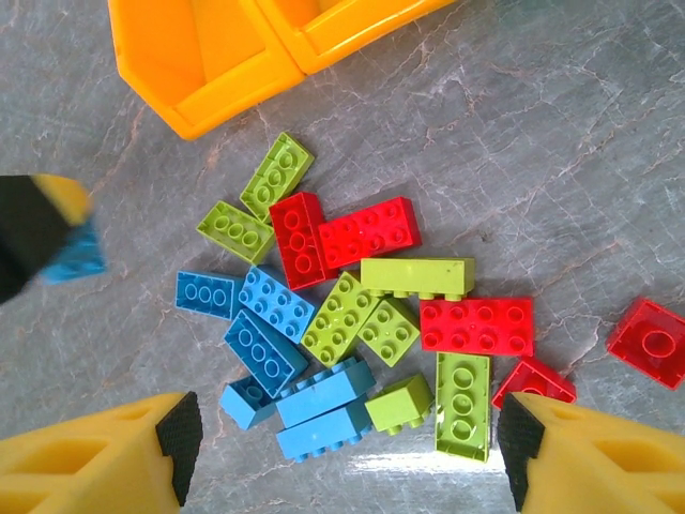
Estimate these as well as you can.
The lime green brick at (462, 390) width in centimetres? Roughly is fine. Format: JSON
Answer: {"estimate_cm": 3}
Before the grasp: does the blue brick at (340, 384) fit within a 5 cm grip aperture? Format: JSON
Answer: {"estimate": true}
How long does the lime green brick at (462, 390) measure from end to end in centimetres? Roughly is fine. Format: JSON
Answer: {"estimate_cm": 6}
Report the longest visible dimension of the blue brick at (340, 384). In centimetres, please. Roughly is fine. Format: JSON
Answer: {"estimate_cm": 7}
